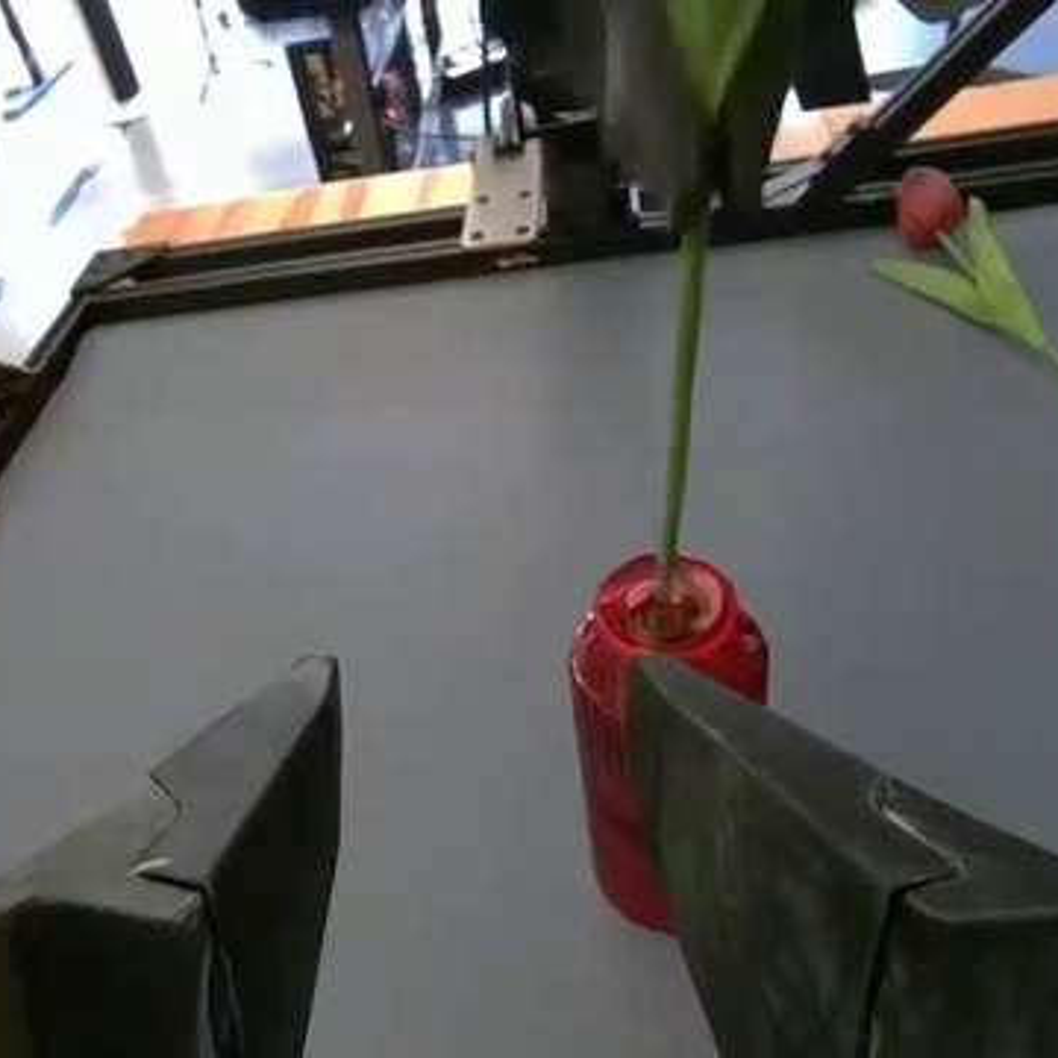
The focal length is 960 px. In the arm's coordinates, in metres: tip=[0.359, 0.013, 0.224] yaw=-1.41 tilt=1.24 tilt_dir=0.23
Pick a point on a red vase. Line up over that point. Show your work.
Red vase: at (721, 645)
Going straight down, the gripper lands: below the picture
Gap right in the picture: about 0.051 m
Gap up in the picture: about 0.088 m
Picture right, in the arm's axes = (cos(yaw), sin(yaw)) = (cos(-1.41), sin(-1.41)) = (0.160, -0.987)
Picture up, in the arm's axes = (-sin(yaw), cos(yaw)) = (0.987, 0.160)
Move = gap right * picture right + gap up * picture up = 0.051 * (0.160, -0.987) + 0.088 * (0.987, 0.160) = (0.095, -0.036) m
Goal = tip + move = (0.359, 0.013) + (0.095, -0.036) = (0.454, -0.023) m
Distance to move = sqrt(0.095^2 + (-0.036)^2) = 0.102 m
Lined up before moving (within 0.02 m)? 0.102 >= 0.02, so no
